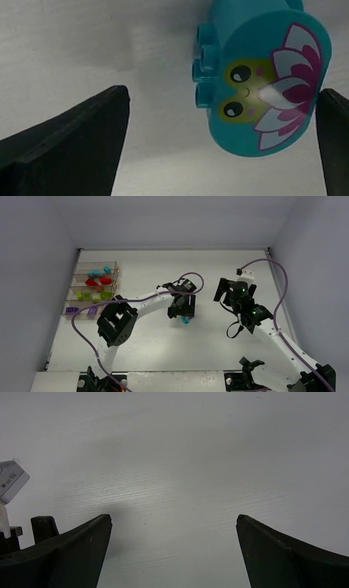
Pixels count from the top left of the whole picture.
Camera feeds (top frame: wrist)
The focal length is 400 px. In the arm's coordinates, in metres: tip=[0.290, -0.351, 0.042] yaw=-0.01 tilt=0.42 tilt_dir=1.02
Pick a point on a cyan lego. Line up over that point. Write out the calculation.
Cyan lego: pixel (258, 67)
Going straight down, the gripper lands at: (219, 95)
Offset right in the picture: about 0.010 m
Offset up in the picture: about 0.022 m
Picture right, in the arm's axes = (cos(yaw), sin(yaw)) = (cos(-0.01), sin(-0.01)) = (1.000, -0.010)
Picture up, in the arm's axes = (-sin(yaw), cos(yaw)) = (0.010, 1.000)
Move = offset right * picture right + offset up * picture up = 0.010 * (1.000, -0.010) + 0.022 * (0.010, 1.000) = (0.010, 0.022) m
Target = tip + move = (0.290, -0.351) + (0.010, 0.022) = (0.300, -0.329) m
Distance to move = sqrt(0.010^2 + 0.022^2) = 0.024 m
Lined up already (within 0.02 m)? 0.024 >= 0.02, so no
